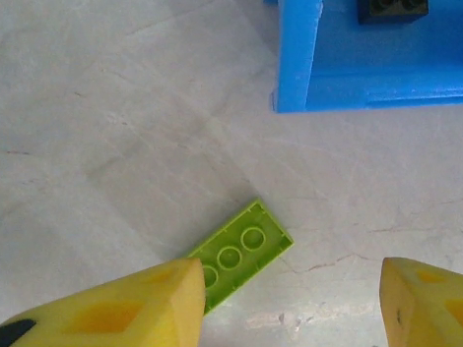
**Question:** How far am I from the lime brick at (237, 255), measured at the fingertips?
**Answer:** Approximately 12.1 cm.

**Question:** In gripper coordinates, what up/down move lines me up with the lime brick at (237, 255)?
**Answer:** Down: 7.7 cm.

